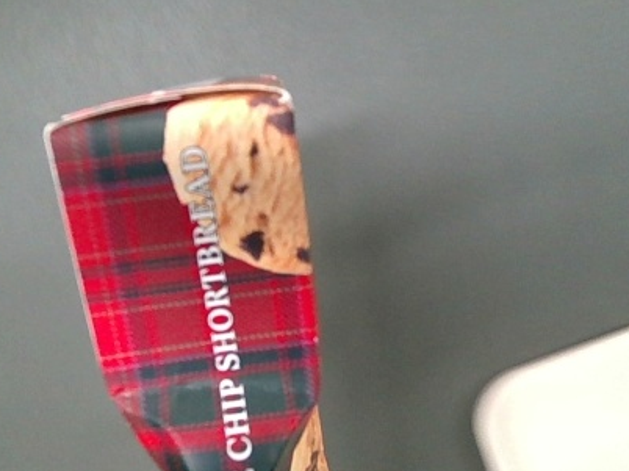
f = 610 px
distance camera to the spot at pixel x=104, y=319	10.5cm.
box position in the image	x=202, y=323
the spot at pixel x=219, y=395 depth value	10.7cm.
